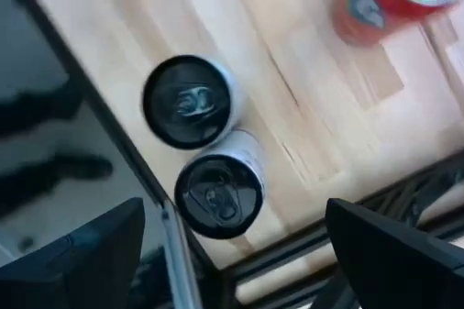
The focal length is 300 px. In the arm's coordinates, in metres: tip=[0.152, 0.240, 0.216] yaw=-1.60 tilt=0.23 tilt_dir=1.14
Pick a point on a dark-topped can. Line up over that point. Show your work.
Dark-topped can: pixel (218, 194)
Going straight down, the gripper lands at: (259, 164)
Error right in the image ≈ -0.022 m
Error up in the image ≈ -0.018 m
Image right, in the arm's axes = (cos(yaw), sin(yaw)) = (cos(-1.60), sin(-1.60)) = (-0.029, -1.000)
Image up, in the arm's axes = (-sin(yaw), cos(yaw)) = (1.000, -0.029)
Move = error right · image right + error up · image up = -0.022 · (-0.029, -1.000) + (-0.018) · (1.000, -0.029) = (-0.017, 0.023) m
Goal = tip + move = (0.152, 0.240) + (-0.017, 0.023) = (0.135, 0.263) m
Distance to move = √((-0.017)² + 0.023²) = 0.029 m
Lined up already (within 0.02 m)? 0.029 ≥ 0.02, so no
